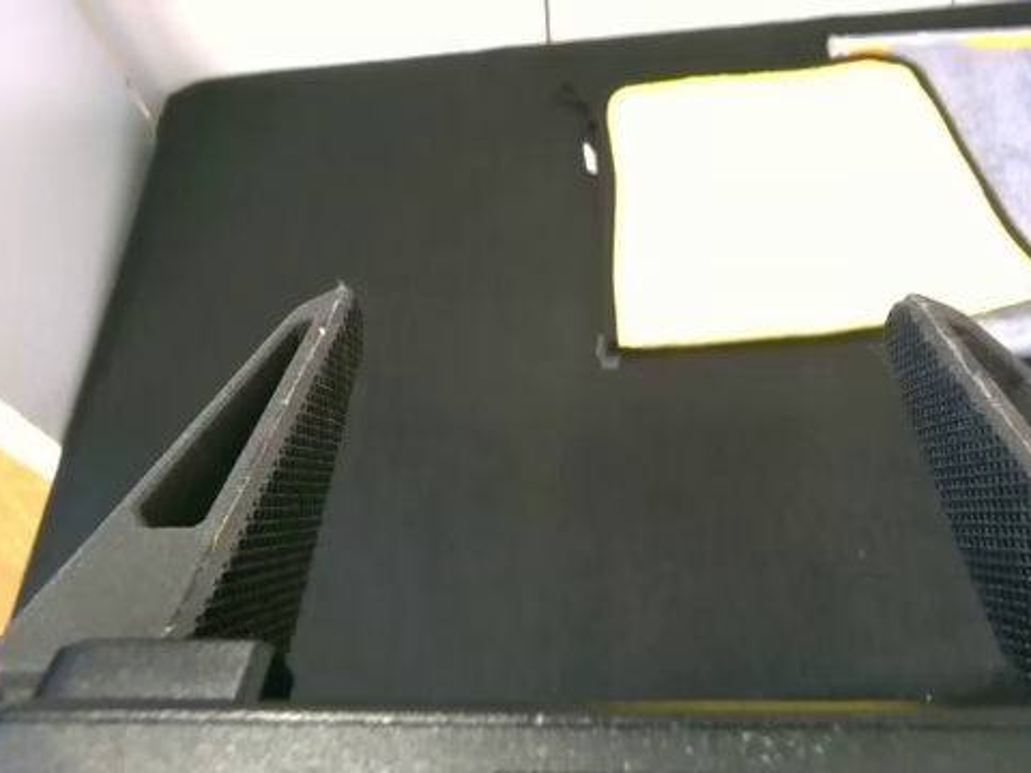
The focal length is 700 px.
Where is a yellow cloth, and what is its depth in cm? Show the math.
Position in the image: (804, 211)
Edges: (616, 220), (979, 183)
Apparent size = √((979 − 616)² + (220 − 183)²) = 365 px
Physical size ≈ 29.3 cm
Distance from the camera = focal length × physical size ÷ apparent size = 700 × 29.3 ÷ 365 = 56.2 cm
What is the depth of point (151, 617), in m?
0.067
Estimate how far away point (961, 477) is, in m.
0.099
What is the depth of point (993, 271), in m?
0.493
